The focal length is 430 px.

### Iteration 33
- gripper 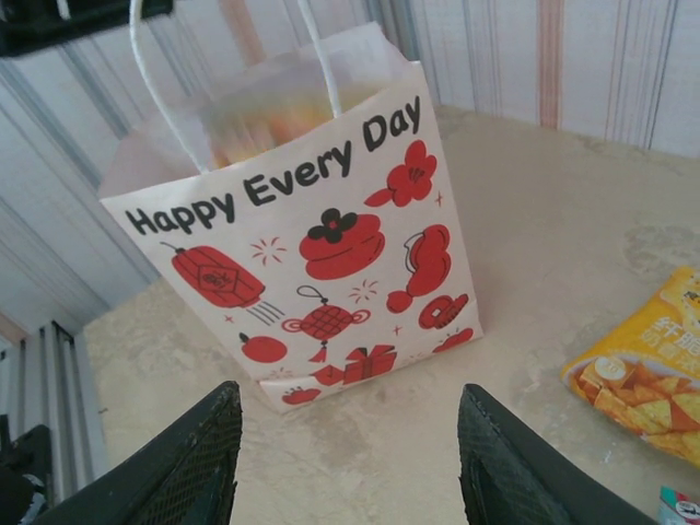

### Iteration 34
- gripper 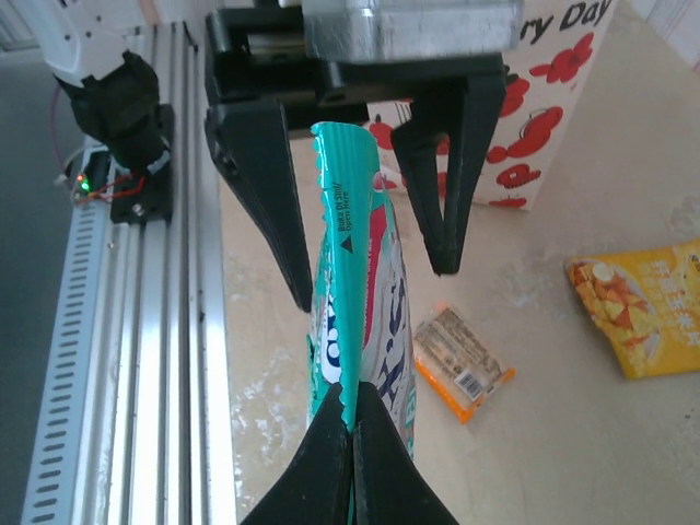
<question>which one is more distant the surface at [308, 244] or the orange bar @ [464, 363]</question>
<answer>the surface at [308, 244]</answer>
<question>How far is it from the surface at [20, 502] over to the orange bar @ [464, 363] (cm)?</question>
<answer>40.3 centimeters</answer>
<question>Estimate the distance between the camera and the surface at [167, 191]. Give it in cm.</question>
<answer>52.4 centimeters</answer>
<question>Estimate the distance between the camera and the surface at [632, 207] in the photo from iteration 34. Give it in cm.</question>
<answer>50.7 centimeters</answer>
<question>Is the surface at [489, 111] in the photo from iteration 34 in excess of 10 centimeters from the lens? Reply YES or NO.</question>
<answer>YES</answer>
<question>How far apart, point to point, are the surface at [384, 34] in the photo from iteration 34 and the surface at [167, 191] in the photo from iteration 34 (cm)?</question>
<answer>48.8 centimeters</answer>
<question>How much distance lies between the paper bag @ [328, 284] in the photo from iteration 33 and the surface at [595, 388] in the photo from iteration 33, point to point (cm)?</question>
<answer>22.2 centimeters</answer>
